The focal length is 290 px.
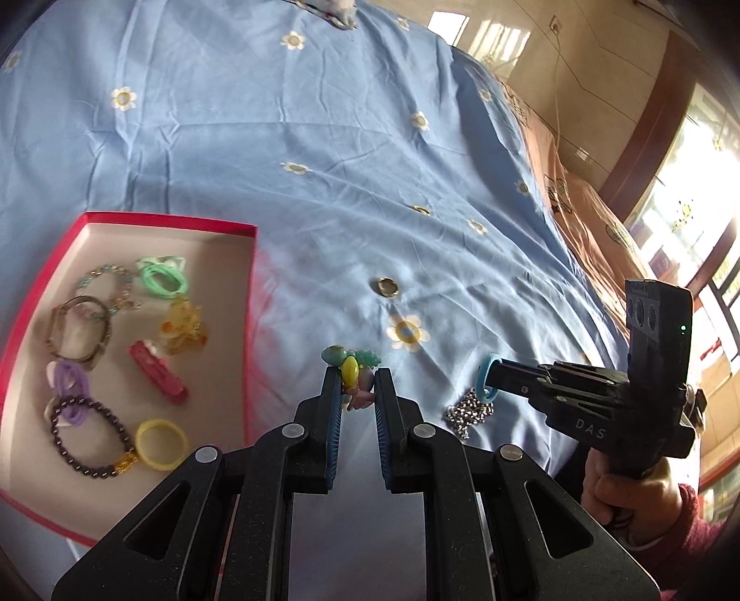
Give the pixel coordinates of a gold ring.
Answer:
(387,287)

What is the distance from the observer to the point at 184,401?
0.16m

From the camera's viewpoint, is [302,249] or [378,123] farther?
[378,123]

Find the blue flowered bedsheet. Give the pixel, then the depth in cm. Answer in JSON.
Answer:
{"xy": [323, 138], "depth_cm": 44.8}

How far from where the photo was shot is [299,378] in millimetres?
203

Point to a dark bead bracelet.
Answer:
(88, 438)

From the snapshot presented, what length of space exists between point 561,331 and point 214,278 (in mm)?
455

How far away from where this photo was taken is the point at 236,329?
214 millimetres

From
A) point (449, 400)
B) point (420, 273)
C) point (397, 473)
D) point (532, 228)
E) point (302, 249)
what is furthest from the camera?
point (532, 228)

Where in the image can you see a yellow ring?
(160, 444)

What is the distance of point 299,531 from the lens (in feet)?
0.43

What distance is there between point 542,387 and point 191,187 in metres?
0.41

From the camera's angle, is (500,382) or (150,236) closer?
(500,382)

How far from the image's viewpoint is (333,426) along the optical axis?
8.4 cm

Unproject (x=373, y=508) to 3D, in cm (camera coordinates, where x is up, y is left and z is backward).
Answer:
(-13.2, -1.1, -15.0)

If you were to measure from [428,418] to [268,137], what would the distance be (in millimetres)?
466

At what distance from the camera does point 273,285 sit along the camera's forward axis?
0.849 ft

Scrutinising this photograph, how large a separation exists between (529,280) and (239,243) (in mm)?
428

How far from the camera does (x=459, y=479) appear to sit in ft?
0.19

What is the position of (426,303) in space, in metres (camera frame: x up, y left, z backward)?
(0.000, -0.076, -0.305)

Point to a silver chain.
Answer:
(465, 413)

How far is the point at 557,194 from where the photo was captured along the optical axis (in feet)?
2.89

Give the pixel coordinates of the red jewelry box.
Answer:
(252, 287)
